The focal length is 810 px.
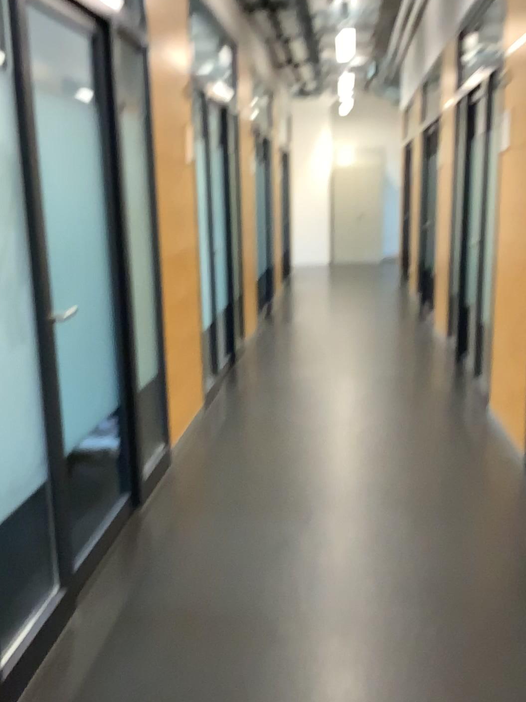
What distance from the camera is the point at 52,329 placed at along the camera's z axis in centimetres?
256

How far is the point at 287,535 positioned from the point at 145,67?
7.50ft

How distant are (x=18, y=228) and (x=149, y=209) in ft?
5.37

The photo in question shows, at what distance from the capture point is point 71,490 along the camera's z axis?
3817mm

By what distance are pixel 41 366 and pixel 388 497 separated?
1830 mm

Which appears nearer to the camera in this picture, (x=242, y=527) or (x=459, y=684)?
(x=459, y=684)

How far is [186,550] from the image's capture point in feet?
10.3

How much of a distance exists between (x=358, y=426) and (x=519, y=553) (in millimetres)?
1756

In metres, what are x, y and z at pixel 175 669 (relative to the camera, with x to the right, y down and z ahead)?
(-0.26, 0.95, 2.34)

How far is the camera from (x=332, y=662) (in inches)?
93.8

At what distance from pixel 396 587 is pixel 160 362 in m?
1.81

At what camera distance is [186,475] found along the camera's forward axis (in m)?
4.03

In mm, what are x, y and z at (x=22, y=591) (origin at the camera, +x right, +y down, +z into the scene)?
(-836, 833, 2733)

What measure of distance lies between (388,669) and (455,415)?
2.74 metres

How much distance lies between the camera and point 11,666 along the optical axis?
87.3 inches

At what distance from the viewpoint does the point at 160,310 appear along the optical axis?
13.5 ft

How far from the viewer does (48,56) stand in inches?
157

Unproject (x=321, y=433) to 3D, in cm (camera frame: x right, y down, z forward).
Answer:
(34, 48, 465)

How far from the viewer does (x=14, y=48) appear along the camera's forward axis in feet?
7.72
